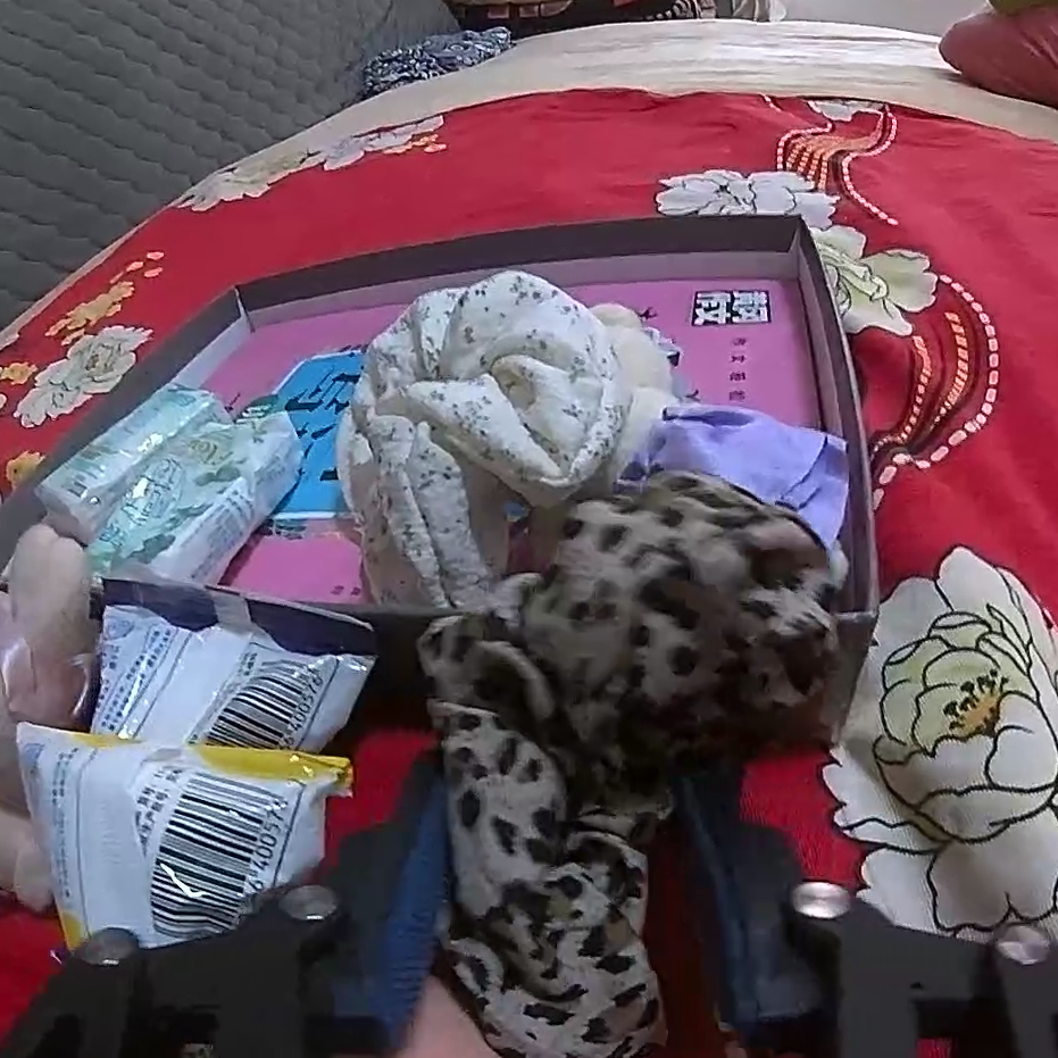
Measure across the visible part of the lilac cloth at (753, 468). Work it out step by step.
Physical size ≈ 4.4 cm
Edge pixels: (652, 434), (848, 500)
Size in the image = sqrt((848 - 652)^2 + (500 - 434)^2) = 207 px
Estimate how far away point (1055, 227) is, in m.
0.29
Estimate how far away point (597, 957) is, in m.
0.10
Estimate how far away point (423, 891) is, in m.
0.09
